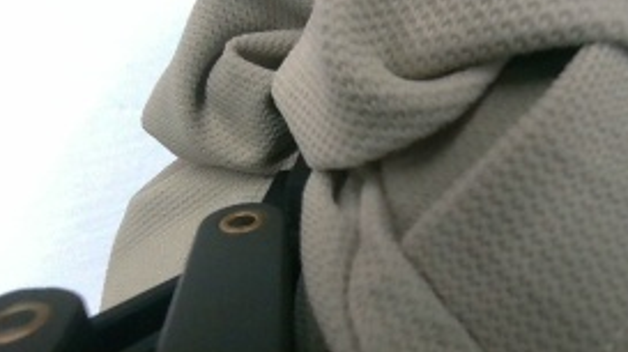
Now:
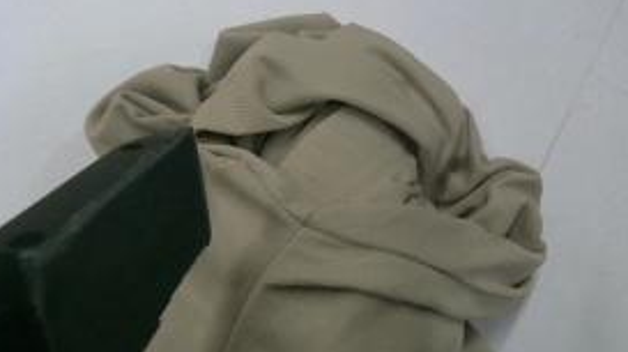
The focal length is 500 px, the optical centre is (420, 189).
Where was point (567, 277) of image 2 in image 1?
out of view
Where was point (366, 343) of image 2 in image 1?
out of view
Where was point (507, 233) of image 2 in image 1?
hidden
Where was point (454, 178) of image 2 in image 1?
hidden
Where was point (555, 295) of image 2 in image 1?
out of view
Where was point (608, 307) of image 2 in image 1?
out of view
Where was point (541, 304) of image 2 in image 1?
out of view
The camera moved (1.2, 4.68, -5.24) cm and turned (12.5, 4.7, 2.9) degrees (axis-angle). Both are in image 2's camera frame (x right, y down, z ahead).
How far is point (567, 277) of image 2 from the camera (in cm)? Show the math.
In image 1: out of view, so can't triangulate
Estimated depth ≈ 21.6 cm
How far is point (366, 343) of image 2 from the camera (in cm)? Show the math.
In image 1: out of view, so can't triangulate
Estimated depth ≈ 11.9 cm
